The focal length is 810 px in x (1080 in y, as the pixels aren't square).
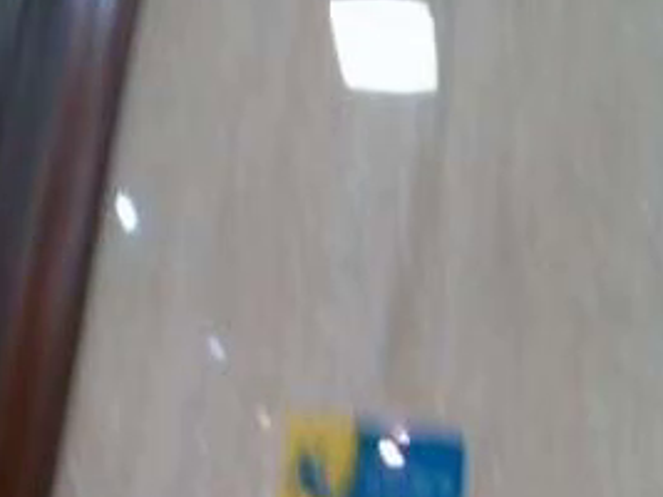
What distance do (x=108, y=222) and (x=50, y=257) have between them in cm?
4.7

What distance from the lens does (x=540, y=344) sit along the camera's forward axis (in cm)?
53.1

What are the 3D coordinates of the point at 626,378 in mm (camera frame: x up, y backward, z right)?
(-64, -517, 190)

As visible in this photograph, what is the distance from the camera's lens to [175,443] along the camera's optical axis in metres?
0.541

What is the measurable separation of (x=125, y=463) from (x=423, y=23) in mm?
330

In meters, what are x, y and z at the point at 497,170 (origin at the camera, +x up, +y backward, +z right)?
(0.040, -0.575, 0.116)

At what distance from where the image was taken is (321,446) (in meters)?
0.528

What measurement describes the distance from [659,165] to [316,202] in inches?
9.38

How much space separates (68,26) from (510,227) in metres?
0.361

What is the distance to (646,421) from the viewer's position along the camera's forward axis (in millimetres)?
507

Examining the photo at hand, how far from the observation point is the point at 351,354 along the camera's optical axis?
546 millimetres

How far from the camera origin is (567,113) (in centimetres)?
58.2

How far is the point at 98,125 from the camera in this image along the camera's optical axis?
61.3 cm

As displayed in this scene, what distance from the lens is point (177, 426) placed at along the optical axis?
0.545 m

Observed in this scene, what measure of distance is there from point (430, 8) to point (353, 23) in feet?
0.194

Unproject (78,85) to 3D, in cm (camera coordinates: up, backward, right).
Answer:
(9.4, -62.0, -19.8)

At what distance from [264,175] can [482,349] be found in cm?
18.8

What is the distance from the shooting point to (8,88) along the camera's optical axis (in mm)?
774
